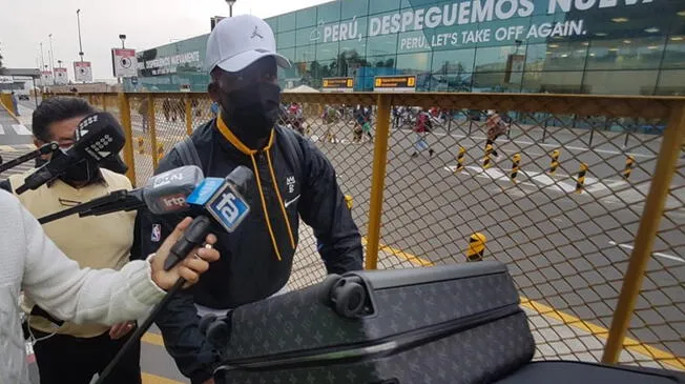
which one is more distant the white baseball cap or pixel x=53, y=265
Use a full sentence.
Of the white baseball cap and pixel x=53, y=265, the more remote from the camera is the white baseball cap.
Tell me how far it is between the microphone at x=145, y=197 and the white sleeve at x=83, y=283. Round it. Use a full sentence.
The vector from the microphone at x=145, y=197 to the white sleeve at x=83, y=283 has a length of 0.29 m.
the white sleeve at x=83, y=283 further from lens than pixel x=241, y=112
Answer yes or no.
no
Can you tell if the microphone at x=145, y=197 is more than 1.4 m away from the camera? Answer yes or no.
no
